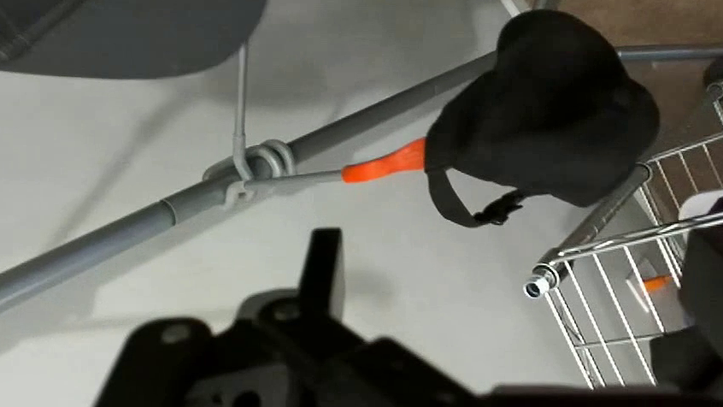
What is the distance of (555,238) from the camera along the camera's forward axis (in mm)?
1196

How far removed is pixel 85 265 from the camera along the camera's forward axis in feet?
1.789

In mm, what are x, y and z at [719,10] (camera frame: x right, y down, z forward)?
(759, -409, 1283)

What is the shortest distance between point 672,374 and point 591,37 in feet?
0.928

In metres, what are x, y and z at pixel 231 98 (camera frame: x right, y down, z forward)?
(-0.181, -0.147, 0.890)

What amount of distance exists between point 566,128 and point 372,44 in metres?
0.745

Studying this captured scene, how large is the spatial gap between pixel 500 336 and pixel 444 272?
5.52 inches

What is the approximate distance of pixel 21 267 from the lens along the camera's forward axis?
1.683 ft

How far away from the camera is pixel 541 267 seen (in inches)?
23.19

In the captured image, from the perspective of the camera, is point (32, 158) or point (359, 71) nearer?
point (32, 158)

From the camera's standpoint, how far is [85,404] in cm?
63.5

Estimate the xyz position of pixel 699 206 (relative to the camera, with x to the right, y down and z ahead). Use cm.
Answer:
(37.0, 0.3, 66.6)

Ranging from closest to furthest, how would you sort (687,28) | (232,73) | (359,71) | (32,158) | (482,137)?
(482,137), (32,158), (232,73), (359,71), (687,28)

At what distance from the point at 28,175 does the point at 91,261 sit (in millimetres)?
209

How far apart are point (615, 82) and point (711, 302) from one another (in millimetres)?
339

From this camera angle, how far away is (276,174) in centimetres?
68.6

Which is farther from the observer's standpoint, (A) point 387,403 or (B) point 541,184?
(B) point 541,184

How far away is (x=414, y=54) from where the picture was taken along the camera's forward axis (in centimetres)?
118.0

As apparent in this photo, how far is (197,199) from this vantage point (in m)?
0.624

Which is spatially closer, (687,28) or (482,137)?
(482,137)

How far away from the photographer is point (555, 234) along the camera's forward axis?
3.941 ft

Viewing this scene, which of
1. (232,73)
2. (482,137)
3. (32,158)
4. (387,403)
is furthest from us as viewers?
(232,73)

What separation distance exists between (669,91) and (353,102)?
78.5 centimetres
